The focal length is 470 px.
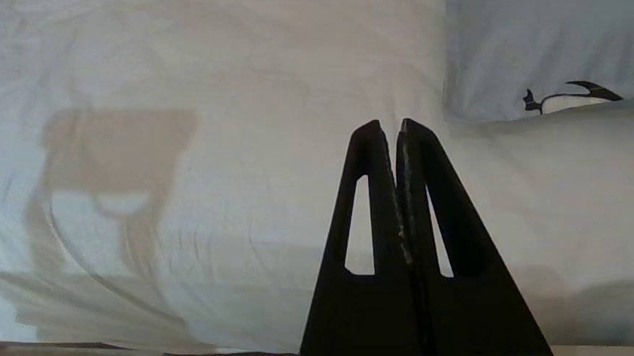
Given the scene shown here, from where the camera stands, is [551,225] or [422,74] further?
[422,74]

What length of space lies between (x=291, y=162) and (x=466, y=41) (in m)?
0.192

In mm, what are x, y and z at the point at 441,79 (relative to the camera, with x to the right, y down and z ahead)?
(128, -102, 472)

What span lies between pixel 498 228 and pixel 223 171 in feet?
0.790

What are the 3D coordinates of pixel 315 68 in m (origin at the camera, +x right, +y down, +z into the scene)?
(-0.001, -0.114, 0.492)

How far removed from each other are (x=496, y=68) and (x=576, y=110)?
113 mm

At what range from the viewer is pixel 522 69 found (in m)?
0.381

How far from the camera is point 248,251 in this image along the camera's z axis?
40.7cm

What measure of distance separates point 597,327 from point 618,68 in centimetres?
22.0

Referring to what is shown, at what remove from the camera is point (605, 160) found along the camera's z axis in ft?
1.308

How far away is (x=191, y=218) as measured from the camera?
1.371 ft

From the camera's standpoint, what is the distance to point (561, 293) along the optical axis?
36.6 centimetres

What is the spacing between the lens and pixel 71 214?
1.414 feet

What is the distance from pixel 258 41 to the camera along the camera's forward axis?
52.6 centimetres

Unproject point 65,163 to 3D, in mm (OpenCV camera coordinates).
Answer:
(-224, -13, 445)

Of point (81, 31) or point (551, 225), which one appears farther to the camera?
point (81, 31)

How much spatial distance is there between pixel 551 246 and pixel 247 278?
25.6cm

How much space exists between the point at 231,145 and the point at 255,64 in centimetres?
11.0

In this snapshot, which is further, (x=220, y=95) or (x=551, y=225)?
(x=220, y=95)

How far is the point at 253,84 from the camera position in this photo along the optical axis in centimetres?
48.3

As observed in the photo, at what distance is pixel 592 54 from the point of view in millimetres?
371
